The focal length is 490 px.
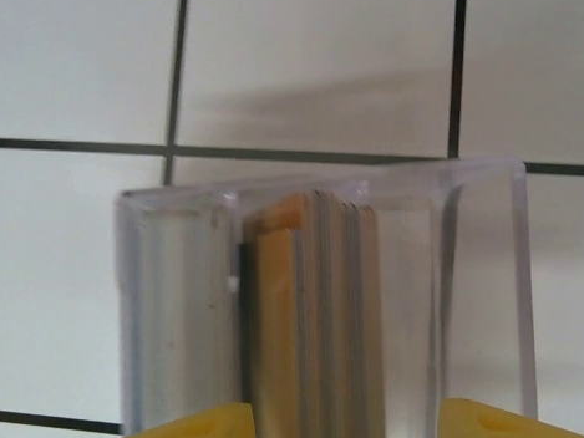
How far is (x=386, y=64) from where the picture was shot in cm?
17.1

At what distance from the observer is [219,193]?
176 mm

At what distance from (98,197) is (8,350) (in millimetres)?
65

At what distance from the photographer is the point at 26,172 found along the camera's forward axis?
191 mm

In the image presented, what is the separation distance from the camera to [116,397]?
0.176 meters

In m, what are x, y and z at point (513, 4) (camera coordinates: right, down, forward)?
(0.076, -0.074, 0.165)

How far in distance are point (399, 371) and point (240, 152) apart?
9.3cm

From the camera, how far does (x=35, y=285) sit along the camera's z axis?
185 millimetres

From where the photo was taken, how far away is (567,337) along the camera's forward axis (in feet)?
0.495

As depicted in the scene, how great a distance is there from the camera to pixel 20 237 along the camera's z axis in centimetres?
18.8

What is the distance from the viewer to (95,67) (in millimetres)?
190

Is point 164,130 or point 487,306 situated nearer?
point 487,306

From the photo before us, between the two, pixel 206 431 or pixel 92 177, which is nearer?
pixel 206 431

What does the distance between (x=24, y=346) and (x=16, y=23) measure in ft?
0.397

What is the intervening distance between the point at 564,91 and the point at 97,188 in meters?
0.166

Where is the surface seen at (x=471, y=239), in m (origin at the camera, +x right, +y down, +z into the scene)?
(0.060, 0.007, 0.160)

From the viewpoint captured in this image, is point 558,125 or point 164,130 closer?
point 558,125

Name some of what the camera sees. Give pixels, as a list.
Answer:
- credit cards [316, 352]
- clear plastic box [485, 290]
